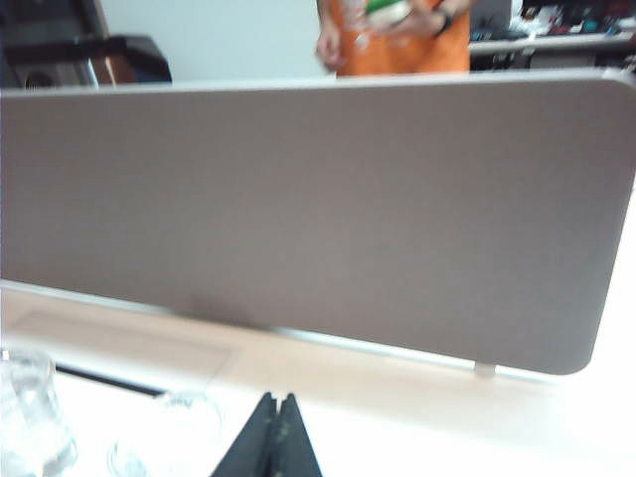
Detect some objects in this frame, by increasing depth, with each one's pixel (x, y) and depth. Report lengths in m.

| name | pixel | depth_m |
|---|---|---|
| clear glass cup | [177, 434] | 0.377 |
| gray desk divider panel | [480, 218] | 0.433 |

